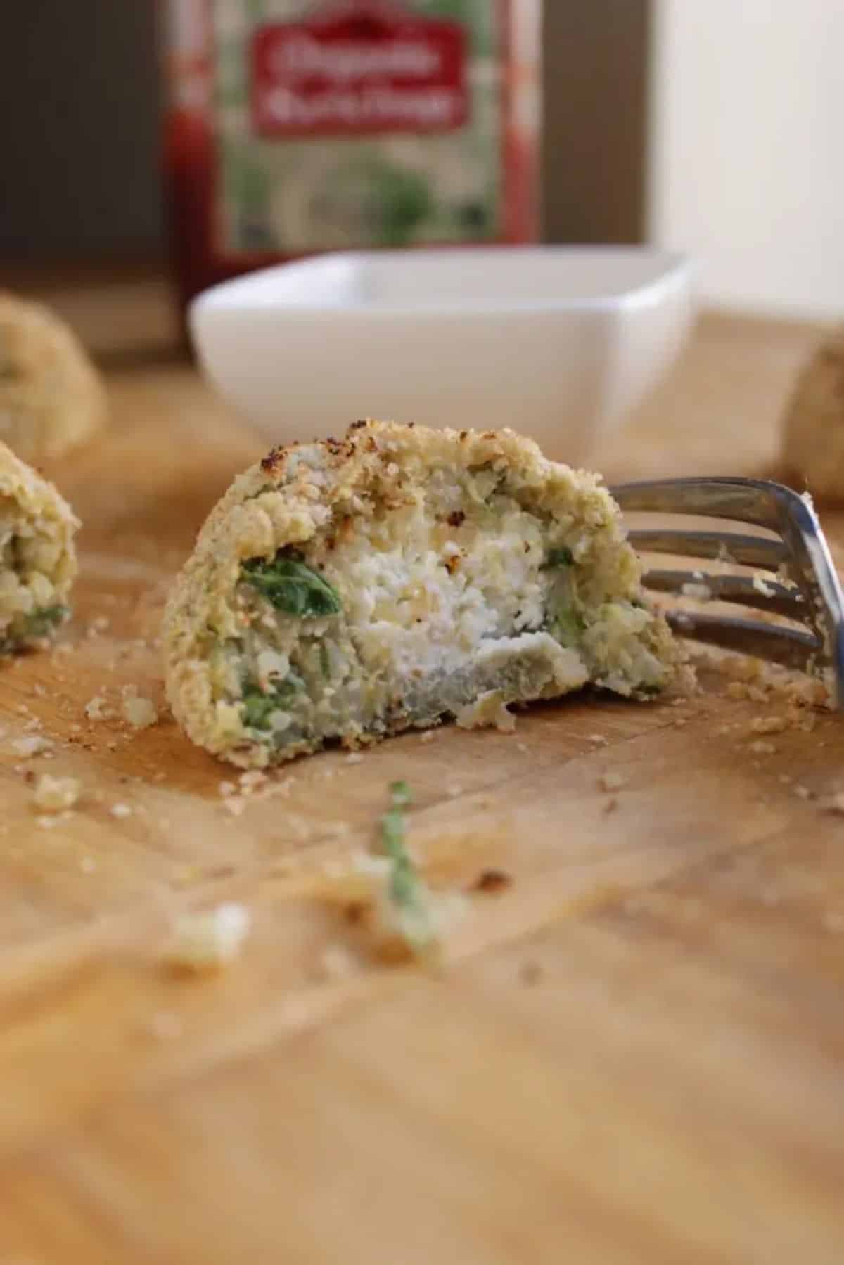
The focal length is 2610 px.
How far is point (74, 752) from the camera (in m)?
0.304
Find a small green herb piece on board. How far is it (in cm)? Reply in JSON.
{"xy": [405, 877], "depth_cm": 26.5}
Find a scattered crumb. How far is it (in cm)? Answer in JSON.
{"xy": [209, 937], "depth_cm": 25.2}
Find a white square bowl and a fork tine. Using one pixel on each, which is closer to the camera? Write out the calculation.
White square bowl: at (448, 338), depth ≈ 40.0 cm
Fork tine: at (707, 498), depth ≈ 32.3 cm
Comparison: 32.3 < 40.0
Answer: fork tine
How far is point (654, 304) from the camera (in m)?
0.410
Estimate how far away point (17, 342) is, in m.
0.473
